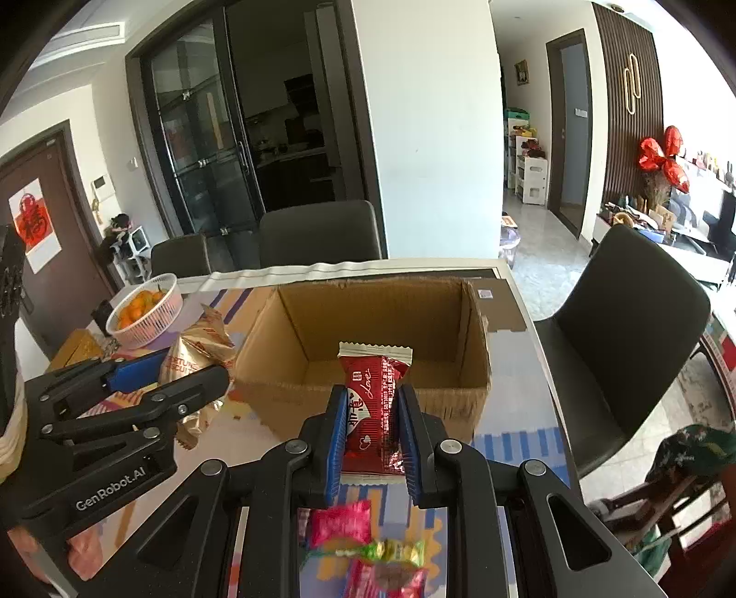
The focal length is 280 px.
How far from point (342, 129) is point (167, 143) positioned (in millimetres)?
1250

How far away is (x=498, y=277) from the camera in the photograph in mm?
566

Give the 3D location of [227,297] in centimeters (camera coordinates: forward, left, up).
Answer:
(65.0, 36.7, 4.9)

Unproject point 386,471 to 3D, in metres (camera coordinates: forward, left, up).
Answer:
(0.102, -0.006, -0.062)

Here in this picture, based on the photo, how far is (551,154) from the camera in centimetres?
239.9

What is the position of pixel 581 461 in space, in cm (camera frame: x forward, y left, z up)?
(42.8, -45.2, -31.1)

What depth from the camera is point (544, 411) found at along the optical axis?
12.41 inches

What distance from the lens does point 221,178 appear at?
145.9 cm

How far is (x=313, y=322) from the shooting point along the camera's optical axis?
0.375 m

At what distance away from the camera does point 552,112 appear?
6.745ft

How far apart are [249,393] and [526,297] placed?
1.806 m

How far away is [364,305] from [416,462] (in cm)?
27.9

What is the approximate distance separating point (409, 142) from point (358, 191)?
1.414ft

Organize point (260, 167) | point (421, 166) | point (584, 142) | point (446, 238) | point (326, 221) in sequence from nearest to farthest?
1. point (326, 221)
2. point (421, 166)
3. point (446, 238)
4. point (584, 142)
5. point (260, 167)

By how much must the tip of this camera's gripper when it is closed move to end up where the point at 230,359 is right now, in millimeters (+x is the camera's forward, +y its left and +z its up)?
(12, 79, 13)

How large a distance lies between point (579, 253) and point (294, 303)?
2.626m

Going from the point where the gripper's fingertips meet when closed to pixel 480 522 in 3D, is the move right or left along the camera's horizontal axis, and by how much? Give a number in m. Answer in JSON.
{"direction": "right", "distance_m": 0.022}

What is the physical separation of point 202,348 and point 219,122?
1.782 meters

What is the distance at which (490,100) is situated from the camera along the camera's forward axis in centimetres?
89.6

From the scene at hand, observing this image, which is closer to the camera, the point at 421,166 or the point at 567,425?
the point at 567,425

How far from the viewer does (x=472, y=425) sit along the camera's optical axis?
232mm

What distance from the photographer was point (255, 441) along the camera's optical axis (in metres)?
0.343

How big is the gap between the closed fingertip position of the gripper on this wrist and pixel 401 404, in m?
0.027

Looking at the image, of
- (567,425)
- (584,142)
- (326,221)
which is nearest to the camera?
(567,425)

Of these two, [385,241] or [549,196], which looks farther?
[549,196]

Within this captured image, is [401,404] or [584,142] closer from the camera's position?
[401,404]

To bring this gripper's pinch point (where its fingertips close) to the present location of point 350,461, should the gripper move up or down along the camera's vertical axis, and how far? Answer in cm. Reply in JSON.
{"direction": "down", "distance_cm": 2.2}
